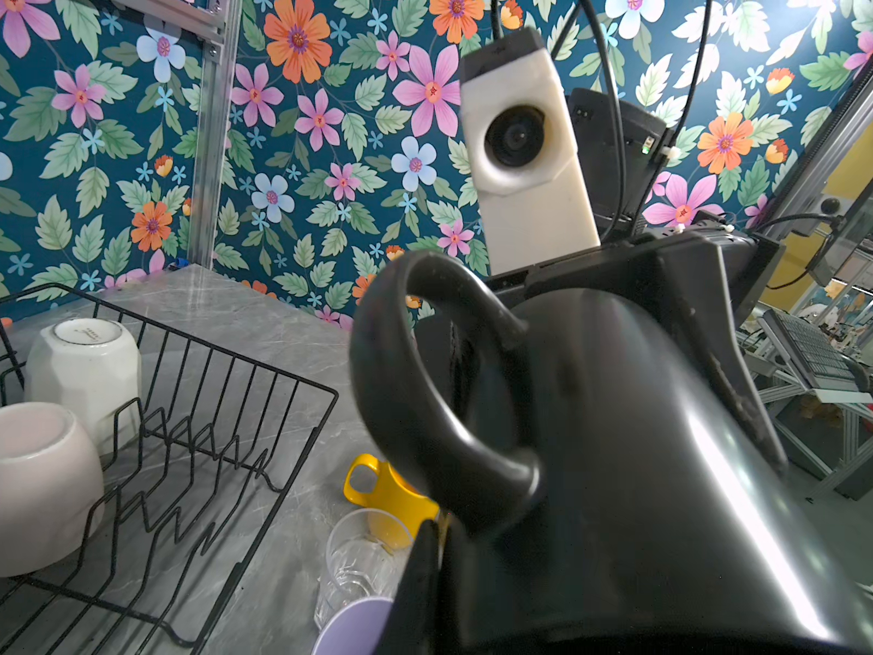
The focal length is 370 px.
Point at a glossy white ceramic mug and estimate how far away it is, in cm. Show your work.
Position in the image: (28, 476)
Edges: (28, 403), (28, 572)
Apparent span = 572 − 403 = 169 px
Actual span ≈ 12.2 cm
Distance from the camera = focal length × actual span / apparent span = 370 × 12.2 / 169 = 26.7 cm
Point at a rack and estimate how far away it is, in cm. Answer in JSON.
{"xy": [210, 465], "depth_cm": 43.0}
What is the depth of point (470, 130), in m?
0.12
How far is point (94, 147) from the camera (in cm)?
51.7
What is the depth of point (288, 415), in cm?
53.7
